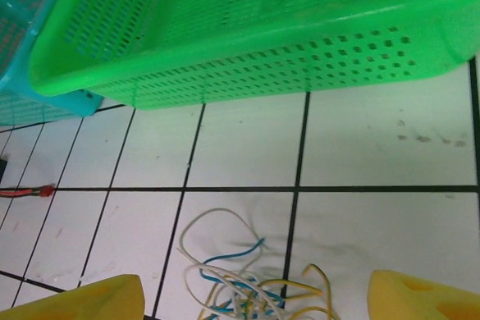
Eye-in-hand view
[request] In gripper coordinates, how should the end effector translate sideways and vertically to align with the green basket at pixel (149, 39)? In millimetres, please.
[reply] 111 to the left / 43 up
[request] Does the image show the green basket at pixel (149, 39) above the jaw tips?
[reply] yes
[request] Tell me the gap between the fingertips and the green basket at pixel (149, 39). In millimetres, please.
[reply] 340
